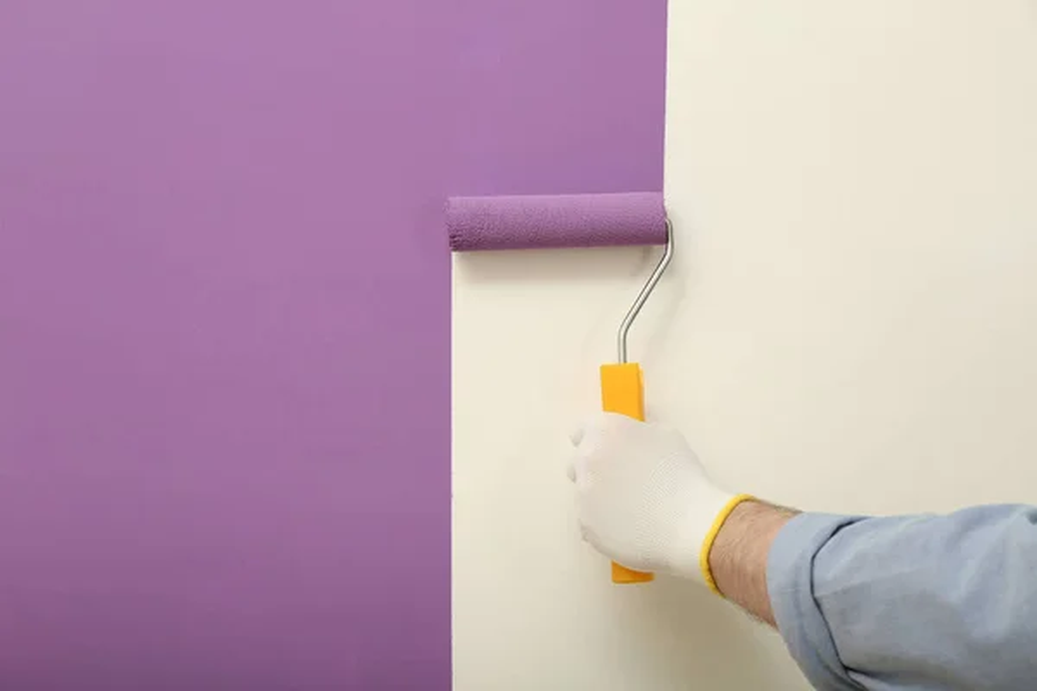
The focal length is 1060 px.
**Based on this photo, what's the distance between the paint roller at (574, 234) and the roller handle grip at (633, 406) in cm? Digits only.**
12.3

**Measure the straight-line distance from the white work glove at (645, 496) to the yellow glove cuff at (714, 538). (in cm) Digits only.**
6.0

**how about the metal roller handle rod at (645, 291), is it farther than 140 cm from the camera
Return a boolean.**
false

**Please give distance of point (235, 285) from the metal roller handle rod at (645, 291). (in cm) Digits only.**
28.5

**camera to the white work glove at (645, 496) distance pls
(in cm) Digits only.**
70.5

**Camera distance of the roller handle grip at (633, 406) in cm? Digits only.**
71.3

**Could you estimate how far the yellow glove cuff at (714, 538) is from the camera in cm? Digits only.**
66.4

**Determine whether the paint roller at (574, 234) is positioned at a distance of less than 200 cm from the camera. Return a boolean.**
true

